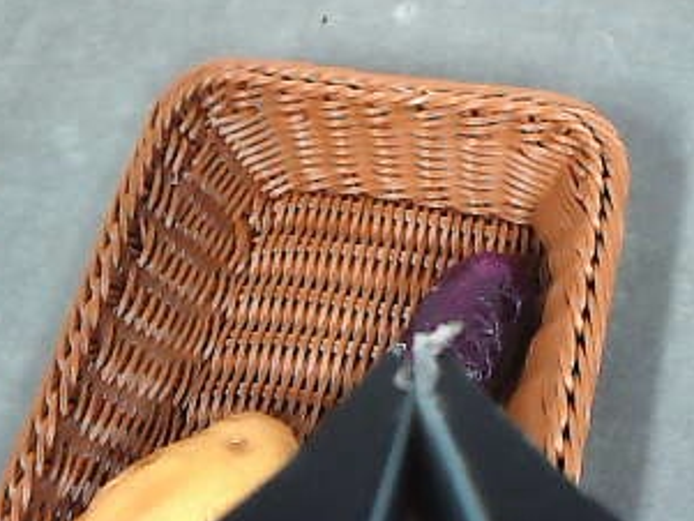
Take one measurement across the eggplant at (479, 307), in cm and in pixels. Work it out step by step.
Actual size ≈ 4.0 cm
Edge pixels: (435, 286), (530, 333)
Apparent size = √((530 - 435)² + (333 - 286)²) = 106 px
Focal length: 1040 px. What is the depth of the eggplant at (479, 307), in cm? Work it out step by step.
Depth = focal length × actual size / apparent size = 1040 × 4.0 / 106 = 39.2 cm
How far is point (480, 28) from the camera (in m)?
0.497
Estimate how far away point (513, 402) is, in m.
0.398
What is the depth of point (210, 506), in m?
0.344
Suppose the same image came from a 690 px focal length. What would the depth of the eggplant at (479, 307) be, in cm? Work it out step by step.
Depth = focal length × actual size / apparent size = 690 × 4.0 / 106 = 26.0 cm
